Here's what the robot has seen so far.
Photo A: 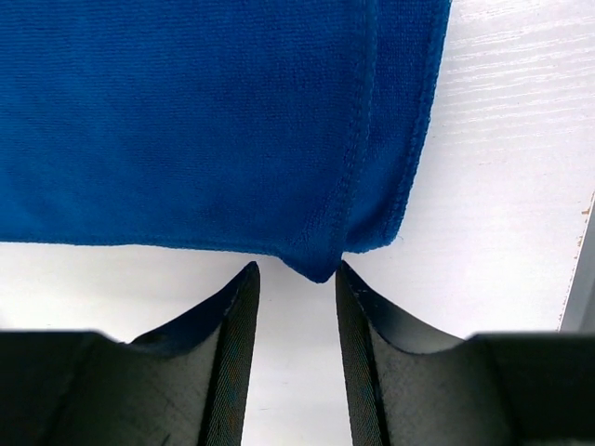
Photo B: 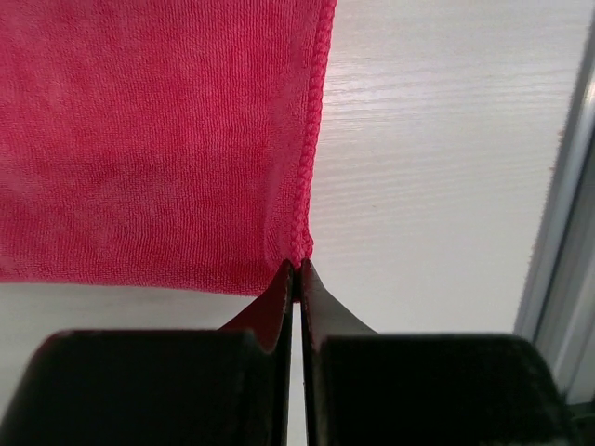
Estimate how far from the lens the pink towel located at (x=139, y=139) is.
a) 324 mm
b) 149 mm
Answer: b
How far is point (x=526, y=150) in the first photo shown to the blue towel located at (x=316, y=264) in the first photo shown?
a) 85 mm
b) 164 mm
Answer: a
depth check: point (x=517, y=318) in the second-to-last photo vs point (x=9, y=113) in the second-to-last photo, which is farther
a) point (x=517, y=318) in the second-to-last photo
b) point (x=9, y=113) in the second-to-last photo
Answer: a
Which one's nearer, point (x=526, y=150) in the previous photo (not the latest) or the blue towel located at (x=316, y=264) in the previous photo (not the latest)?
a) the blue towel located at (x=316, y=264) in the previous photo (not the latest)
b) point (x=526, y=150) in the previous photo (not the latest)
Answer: b
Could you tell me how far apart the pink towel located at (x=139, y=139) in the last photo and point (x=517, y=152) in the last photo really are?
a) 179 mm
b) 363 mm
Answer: a
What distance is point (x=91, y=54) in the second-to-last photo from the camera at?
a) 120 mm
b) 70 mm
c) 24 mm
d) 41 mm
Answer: a
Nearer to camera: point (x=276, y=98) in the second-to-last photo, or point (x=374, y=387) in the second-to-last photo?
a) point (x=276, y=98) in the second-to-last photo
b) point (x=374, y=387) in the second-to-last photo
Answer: b
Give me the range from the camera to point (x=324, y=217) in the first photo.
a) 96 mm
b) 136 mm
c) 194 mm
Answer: b
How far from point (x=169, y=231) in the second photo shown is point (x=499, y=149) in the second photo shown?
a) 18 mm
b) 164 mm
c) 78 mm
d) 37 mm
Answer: b
